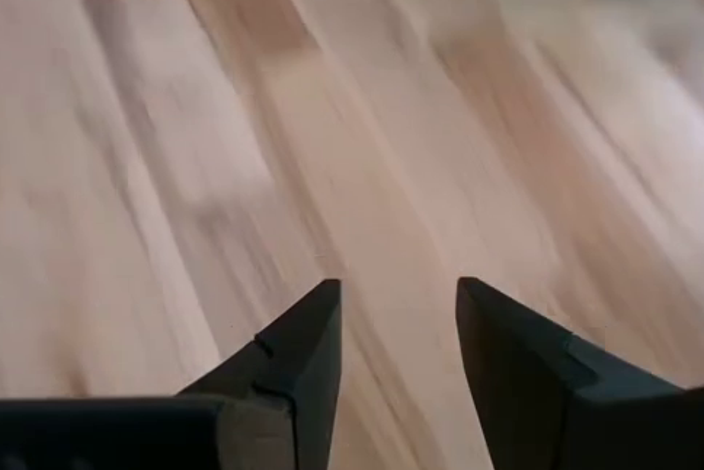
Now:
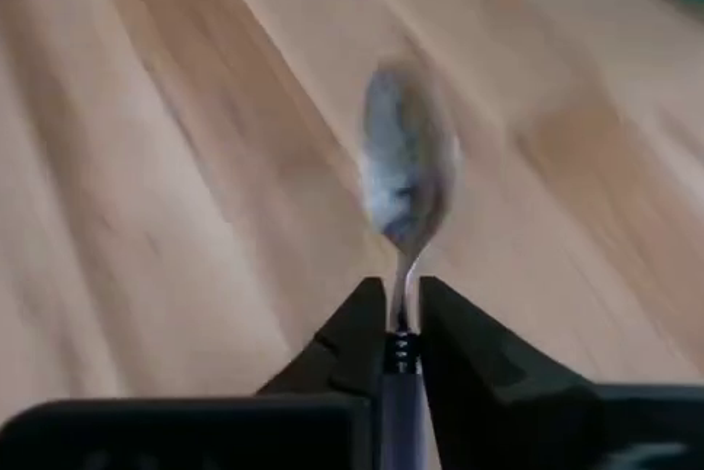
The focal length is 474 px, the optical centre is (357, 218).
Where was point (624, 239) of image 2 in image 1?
[496, 114]
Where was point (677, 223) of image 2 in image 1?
[533, 108]
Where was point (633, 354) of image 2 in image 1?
[489, 182]
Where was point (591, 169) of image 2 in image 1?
[482, 70]
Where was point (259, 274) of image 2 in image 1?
[246, 114]
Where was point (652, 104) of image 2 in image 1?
[532, 32]
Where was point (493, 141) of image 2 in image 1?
[418, 46]
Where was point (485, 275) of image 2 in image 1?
[399, 128]
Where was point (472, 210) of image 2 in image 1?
[397, 87]
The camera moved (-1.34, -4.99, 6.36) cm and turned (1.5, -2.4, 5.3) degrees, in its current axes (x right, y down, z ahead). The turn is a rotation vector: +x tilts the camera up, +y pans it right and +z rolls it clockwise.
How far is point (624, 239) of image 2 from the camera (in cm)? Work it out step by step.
Match in image 1: (496, 114)
Lens distortion: small
With the camera's turn undone = (496, 114) rotated by (-1.5, 2.4, -5.3) degrees = (507, 112)
Disparity in y = 112 - 239 = -127 px
Pixels from centre = 112 - 218 = -106 px
Depth = (focal length * move down - pixels from centre * move ahead) / disparity = (474 * (-4.99) - (-106) * 6.36) / (-127) = (-2365.26 - (-674.16)) / (-127) = -1691.1 / (-127) = 13.3 cm
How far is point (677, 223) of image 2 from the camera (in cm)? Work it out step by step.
Match in image 1: (533, 108)
Lens distortion: small
With the camera's turn undone = (533, 108) rotated by (-1.5, 2.4, -5.3) degrees = (544, 103)
Disparity in x = 544 - 677 = -133 px
Pixels from centre = 544 - 357 = 187 px
Depth = (focal length * move right - pixels from centre * move ahead) / disparity = (474 * (-1.34) - 187 * 6.36) / (-133) = (-635.16 - 1189.32) / (-133) = -1824.48 / (-133) = 13.7 cm
